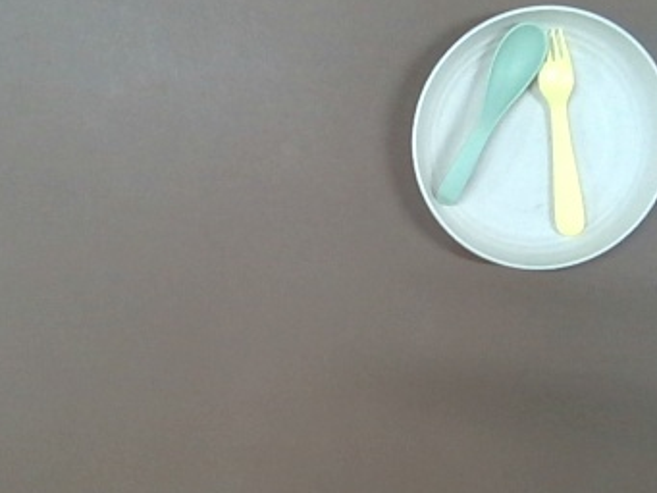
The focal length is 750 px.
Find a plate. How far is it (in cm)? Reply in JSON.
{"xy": [621, 110], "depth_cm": 58.2}
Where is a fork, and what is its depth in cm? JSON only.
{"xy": [557, 81], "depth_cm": 56.8}
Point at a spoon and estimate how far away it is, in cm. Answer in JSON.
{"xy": [519, 58], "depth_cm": 56.4}
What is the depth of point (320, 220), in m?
0.605
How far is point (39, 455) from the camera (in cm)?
64.3
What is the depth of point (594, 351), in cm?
61.6
